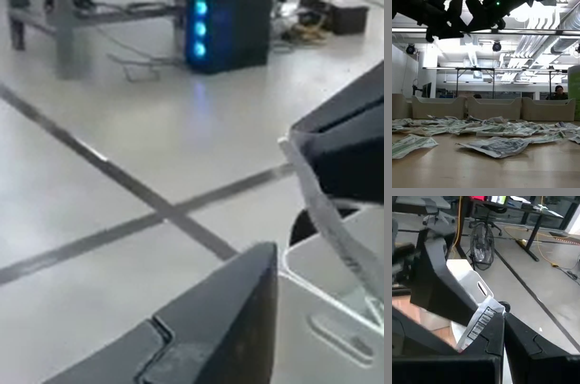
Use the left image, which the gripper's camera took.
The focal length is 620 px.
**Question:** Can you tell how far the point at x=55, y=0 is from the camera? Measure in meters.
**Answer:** about 3.49 m

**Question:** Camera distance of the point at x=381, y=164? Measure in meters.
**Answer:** about 0.10 m

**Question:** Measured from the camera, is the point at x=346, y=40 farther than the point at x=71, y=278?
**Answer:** yes

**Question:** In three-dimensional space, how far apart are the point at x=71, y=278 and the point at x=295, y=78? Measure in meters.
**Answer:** about 2.20 m

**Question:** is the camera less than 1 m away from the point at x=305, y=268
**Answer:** yes

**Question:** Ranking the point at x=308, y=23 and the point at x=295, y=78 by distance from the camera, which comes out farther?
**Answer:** the point at x=308, y=23

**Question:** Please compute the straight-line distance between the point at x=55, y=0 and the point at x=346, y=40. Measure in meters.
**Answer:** about 2.09 m

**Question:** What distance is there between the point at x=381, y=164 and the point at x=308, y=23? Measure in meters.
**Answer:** about 4.68 m

